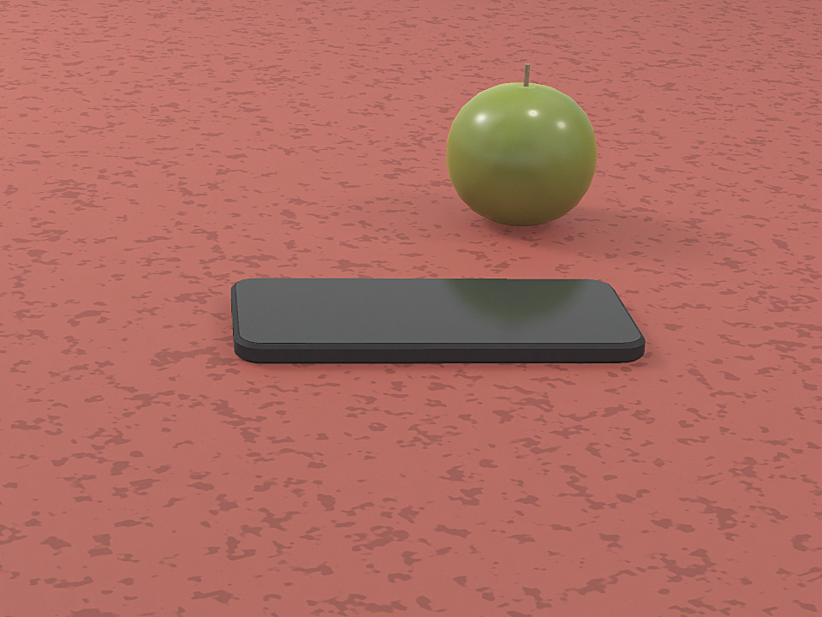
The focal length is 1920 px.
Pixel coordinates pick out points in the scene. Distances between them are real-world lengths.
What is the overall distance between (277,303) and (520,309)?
9.5 cm

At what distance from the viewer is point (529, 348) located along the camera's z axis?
2.375 feet

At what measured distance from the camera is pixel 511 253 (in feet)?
2.787

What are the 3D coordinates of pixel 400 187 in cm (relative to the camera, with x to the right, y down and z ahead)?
(-0.5, -5.9, 93.7)

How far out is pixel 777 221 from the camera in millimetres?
911

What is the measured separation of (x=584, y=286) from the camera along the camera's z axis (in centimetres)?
78.7

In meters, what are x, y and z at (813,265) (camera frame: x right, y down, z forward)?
(0.179, -0.019, 0.852)

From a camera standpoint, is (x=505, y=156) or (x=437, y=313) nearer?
(x=437, y=313)

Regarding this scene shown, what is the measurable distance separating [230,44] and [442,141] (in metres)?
0.247

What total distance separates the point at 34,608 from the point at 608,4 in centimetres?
93.6

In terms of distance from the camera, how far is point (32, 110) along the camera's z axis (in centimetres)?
104.2

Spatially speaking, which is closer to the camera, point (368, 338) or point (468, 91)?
point (368, 338)

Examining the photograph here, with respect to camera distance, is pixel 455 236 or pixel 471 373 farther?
pixel 455 236

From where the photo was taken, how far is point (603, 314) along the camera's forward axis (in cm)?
75.7

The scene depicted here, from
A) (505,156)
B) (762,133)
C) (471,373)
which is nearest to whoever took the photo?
(471,373)

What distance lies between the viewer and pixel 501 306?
2.497ft

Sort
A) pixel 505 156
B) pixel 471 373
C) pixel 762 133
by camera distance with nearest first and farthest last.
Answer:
pixel 471 373
pixel 505 156
pixel 762 133

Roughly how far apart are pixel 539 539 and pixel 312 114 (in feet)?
1.675

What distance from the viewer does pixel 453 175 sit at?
874 mm

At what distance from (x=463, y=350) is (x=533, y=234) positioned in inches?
6.58

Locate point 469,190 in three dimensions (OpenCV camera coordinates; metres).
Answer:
(0.026, -0.053, 0.866)

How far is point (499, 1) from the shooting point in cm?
138.3

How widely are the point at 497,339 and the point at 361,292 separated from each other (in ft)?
0.230
